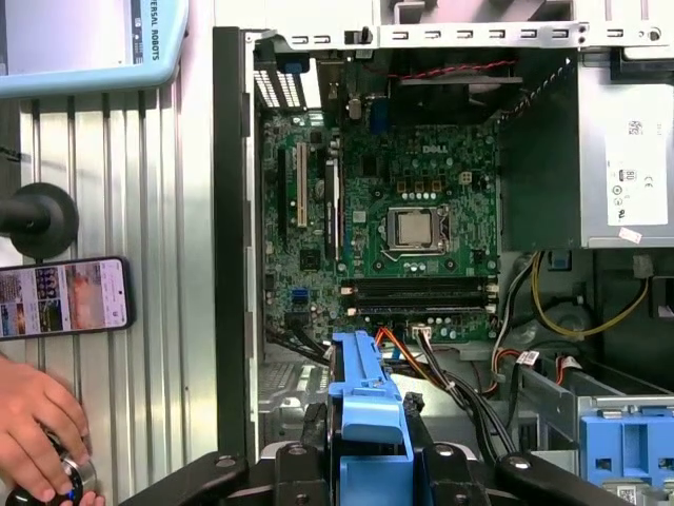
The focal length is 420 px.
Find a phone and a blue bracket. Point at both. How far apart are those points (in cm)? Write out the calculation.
Phone: at (76, 295), depth ~ 44.3 cm
Blue bracket: at (373, 413), depth ~ 12.4 cm
Offset in the image plane ~ 29.1 cm
Depth offset = 44.3 - 12.4 = 31.9 cm
Total distance = sqrt(offset in the image plane**2 + depth offset**2) = sqrt(29.1**2 + 31.9**2) = 43.2 cm
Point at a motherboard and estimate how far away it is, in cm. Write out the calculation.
Pixel: (382, 231)
Edges: (265, 224), (497, 230)
Apparent size = sqrt((497 - 265)**2 + (230 - 224)**2) = 232 px
Physical size ~ 24.4 cm
Distance = focal length * physical size / apparent size = 420 * 24.4 / 232 = 44.2 cm
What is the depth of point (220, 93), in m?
0.282
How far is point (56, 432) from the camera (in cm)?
42.3
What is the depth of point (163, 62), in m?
0.416
